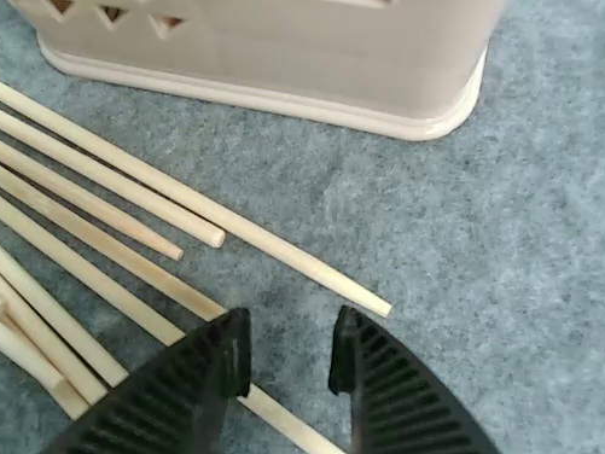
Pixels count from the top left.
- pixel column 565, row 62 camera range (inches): 6.6
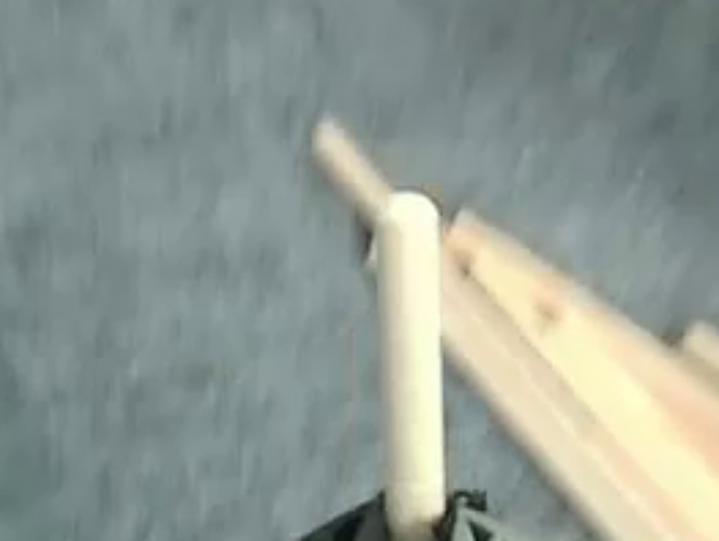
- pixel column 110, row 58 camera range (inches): 10.4
